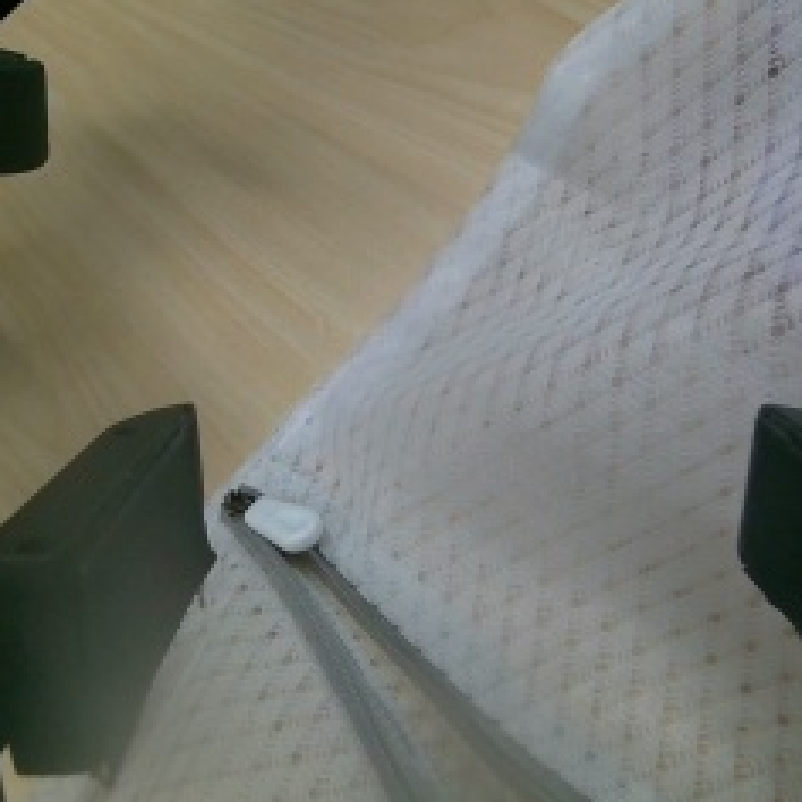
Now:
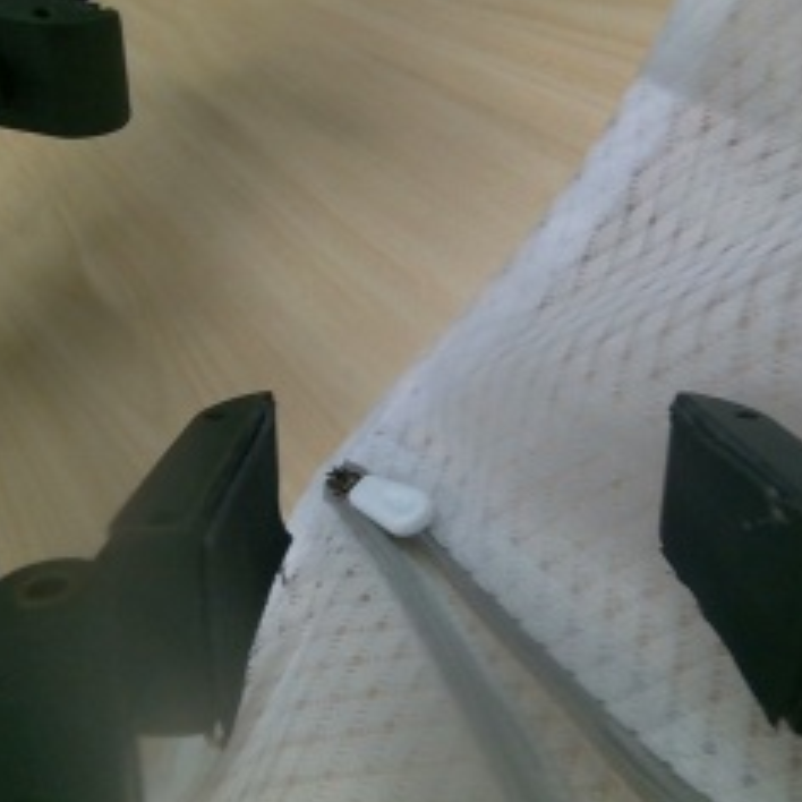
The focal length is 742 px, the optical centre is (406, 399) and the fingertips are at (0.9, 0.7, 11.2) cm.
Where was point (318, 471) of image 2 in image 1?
[215, 494]
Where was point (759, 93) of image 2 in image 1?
[608, 173]
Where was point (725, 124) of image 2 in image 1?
[581, 196]
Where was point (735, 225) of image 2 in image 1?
[587, 282]
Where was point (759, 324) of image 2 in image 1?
[600, 365]
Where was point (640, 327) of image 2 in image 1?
[505, 366]
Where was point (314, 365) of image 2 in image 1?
[213, 395]
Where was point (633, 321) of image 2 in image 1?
[500, 360]
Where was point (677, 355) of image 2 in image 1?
[535, 390]
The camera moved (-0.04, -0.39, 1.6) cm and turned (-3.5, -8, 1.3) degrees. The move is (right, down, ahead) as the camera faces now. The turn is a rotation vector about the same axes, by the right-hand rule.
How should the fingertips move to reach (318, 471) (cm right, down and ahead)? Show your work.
Match in image 1: (215, 494)
Lens distortion: small
Corrected for the turn = (215, 494) rotated by (3.5, 8, -1.3) degrees = (325, 449)
Parallax in y = 449 − 471 = -22 px
Pixels from centre = 449 − 399 = 50 px
Depth = (focal length × move down − pixels from centre × move ahead) / parallax = (742 × (-0.39) − 50 × 1.6) / (-22) = (-289.38 − 80) / (-22) = -369.38 / (-22) = 16.8 cm
Right of the camera = (x − centre x) × depth / focal length = (318 − 406) × 16.8 / 742 = -2.0 cm
Down from the camera = (y − centre y) × depth / focal length = (471 − 399) × 16.8 / 742 = 1.6 cm
From the fingertips = (right, down, depth) − fingertips = (-2.0, 1.6, 16.8) − (0.9, 0.7, 11.2) = (-2.9, 0.9, 5.6) cm
If I closed now, would that point be between the fingertips? no
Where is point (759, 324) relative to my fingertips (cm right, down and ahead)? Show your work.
Match in image 1: (600, 365)
Lens distortion: small
Corrected for the turn = (600, 365) rotated by (3.5, 8, -1.3) degrees = (716, 311)
Parallax in x = 716 − 759 = -43 px
Pixels from centre = 716 − 406 = 310 px
Depth = (focal length × move right − pixels from centre × move ahead) / parallax = (742 × (-0.04) − 310 × 1.6) / (-43) = (-29.68 − 496) / (-43) = -525.68 / (-43) = 12.2 cm
Right of the camera = (x − centre x) × depth / focal length = (759 − 406) × 12.2 / 742 = 5.8 cm
Down from the camera = (y − centre y) × depth / focal length = (324 − 399) × 12.2 / 742 = -1.2 cm
From the fingertips = (right, down, depth) − fingertips = (5.8, -1.2, 12.2) − (0.9, 0.7, 11.2) = (4.9, -1.9, 1.0) cm
If I closed now, would that point be between the fingertips? maybe
